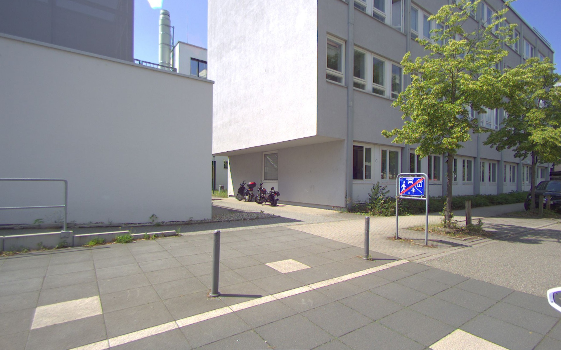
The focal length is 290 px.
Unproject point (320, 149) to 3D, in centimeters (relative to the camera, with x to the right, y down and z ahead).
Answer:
(185, -131, 1396)

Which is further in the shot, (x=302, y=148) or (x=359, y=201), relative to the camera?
(x=302, y=148)

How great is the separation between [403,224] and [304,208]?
5.32 m

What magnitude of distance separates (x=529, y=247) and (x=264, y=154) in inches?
556

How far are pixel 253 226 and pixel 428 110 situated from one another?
5.82 metres

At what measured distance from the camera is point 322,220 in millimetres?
9551

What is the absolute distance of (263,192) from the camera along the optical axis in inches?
633

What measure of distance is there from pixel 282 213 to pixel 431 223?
5.35 m

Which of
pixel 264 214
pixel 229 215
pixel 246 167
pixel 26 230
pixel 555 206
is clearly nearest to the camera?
pixel 26 230

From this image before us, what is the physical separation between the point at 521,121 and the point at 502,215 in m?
4.35

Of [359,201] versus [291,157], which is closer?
[359,201]

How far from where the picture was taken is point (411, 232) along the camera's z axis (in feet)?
24.4

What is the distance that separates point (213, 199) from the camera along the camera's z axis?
19160mm

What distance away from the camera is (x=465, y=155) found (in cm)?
2063

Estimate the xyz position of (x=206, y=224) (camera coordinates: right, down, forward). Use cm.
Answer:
(-222, 132, 834)

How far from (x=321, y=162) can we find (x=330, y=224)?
5.56 m

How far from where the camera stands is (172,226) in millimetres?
7916

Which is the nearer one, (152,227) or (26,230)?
(26,230)

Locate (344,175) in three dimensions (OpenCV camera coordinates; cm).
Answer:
(274, -7, 1285)

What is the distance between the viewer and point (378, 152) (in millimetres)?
14657

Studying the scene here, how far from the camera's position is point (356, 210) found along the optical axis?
12.3 meters

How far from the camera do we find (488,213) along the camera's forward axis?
12.7 meters

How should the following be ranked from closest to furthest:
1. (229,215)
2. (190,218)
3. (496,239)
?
(496,239) < (190,218) < (229,215)
